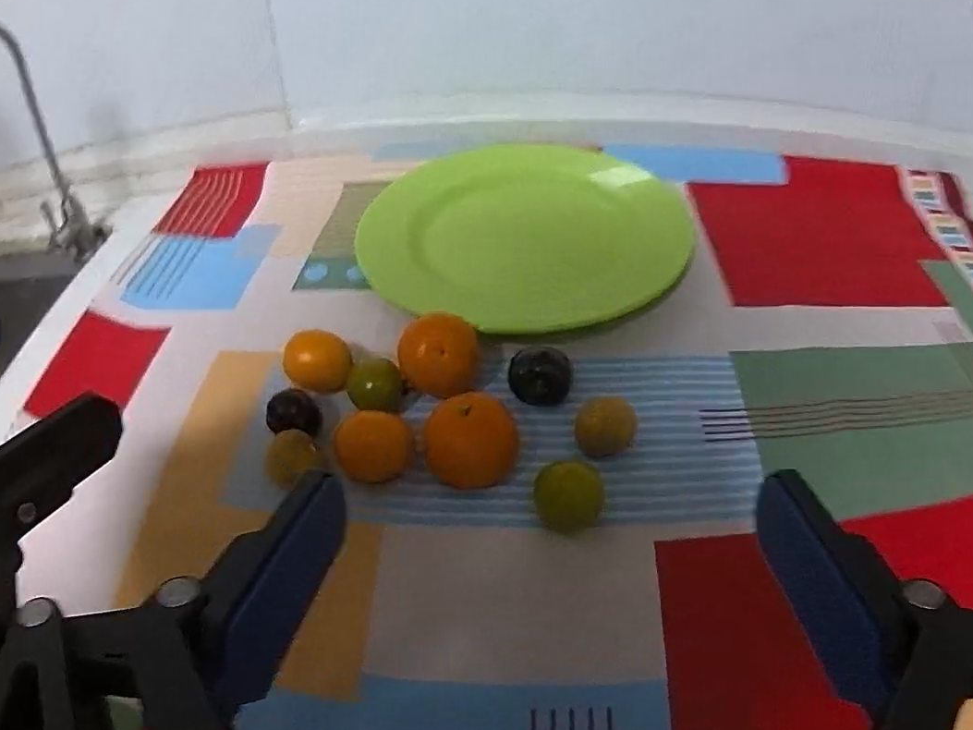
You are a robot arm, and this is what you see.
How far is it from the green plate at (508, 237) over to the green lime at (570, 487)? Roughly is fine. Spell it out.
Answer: twenty-one centimetres
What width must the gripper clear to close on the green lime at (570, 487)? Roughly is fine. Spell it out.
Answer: three centimetres
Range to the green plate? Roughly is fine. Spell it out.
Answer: thirty-eight centimetres
